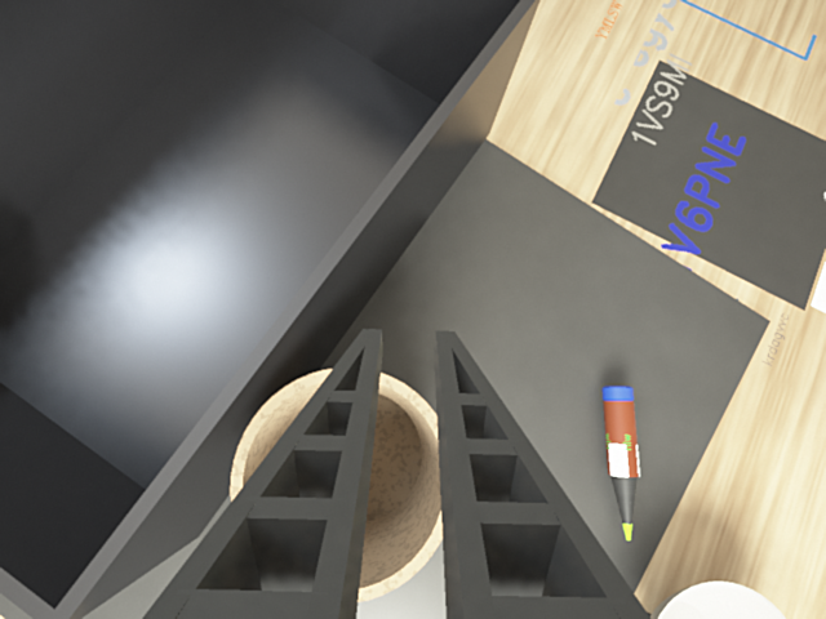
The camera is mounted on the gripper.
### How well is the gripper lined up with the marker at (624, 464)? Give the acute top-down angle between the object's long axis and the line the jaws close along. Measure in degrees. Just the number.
90

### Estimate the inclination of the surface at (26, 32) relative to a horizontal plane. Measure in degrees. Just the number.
90

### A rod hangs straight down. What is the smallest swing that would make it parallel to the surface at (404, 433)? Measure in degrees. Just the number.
90

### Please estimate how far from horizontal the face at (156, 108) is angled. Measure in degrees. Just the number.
0

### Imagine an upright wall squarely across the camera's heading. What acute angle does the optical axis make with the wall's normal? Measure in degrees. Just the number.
77

